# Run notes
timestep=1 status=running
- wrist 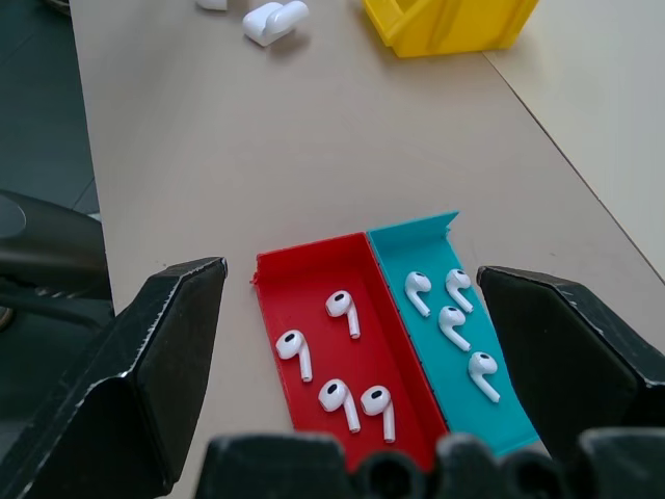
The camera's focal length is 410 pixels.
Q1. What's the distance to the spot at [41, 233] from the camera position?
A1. 39.9 cm

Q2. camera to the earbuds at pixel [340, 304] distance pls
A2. 25.2 cm

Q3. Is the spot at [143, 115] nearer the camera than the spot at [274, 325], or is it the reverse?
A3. the spot at [274, 325]

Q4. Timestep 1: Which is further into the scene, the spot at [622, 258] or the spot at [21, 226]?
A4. the spot at [21, 226]

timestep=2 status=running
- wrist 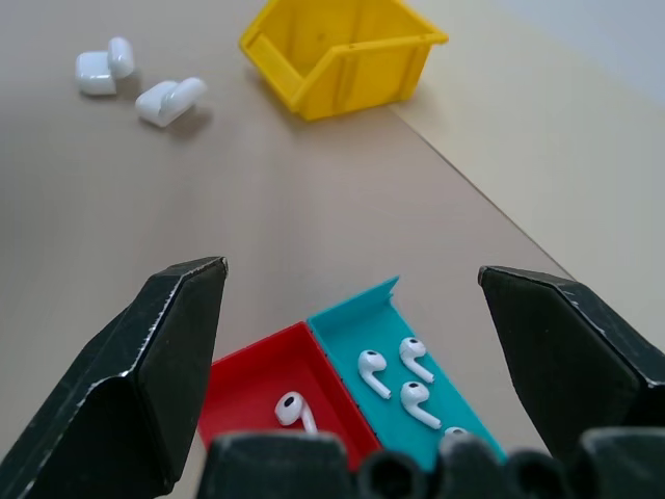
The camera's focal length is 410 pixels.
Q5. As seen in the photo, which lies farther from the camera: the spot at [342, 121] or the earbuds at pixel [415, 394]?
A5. the spot at [342, 121]

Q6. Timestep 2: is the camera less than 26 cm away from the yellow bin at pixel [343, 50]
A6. no

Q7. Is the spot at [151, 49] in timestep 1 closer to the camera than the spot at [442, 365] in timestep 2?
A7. no

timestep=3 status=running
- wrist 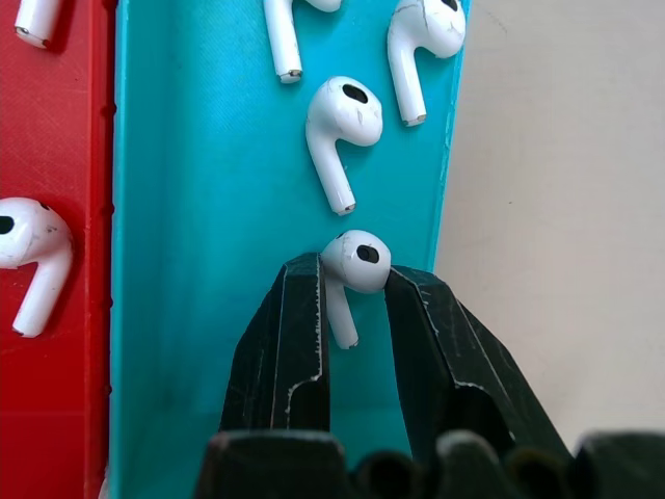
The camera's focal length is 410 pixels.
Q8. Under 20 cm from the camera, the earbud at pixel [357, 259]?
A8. yes

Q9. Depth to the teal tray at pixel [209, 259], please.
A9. 10.0 cm

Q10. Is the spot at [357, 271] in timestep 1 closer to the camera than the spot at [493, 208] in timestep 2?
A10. yes

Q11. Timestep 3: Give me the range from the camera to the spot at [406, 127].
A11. 10.4 cm

